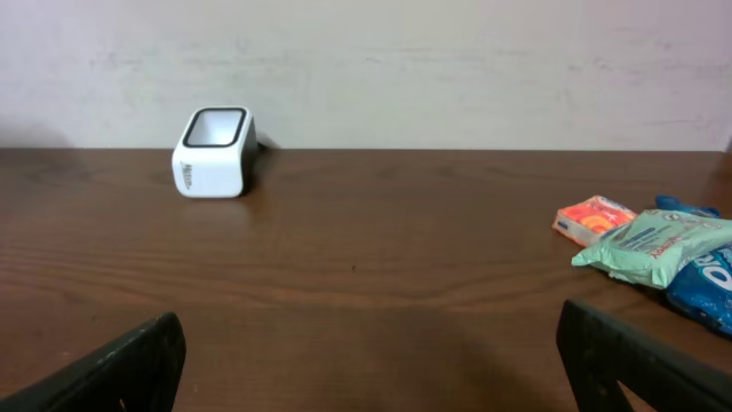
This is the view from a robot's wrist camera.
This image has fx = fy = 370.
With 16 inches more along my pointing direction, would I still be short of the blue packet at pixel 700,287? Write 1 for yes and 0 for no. 0
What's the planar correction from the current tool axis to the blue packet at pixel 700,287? It's 27.6 centimeters right and 11.6 centimeters down in the gripper's frame.
